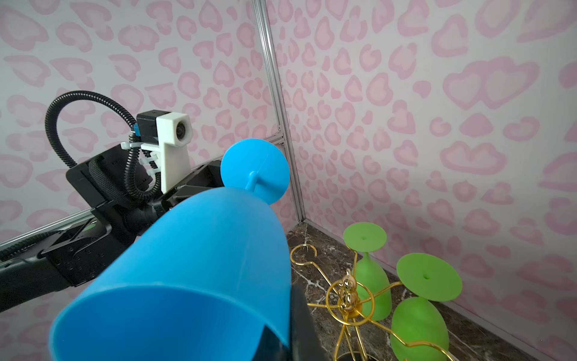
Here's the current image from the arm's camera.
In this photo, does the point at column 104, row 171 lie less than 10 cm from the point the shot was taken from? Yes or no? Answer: no
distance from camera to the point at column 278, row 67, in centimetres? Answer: 75.5
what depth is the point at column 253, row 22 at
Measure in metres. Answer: 0.702
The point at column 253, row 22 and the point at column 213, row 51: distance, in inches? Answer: 7.1
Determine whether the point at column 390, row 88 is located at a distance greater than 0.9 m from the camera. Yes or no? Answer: no
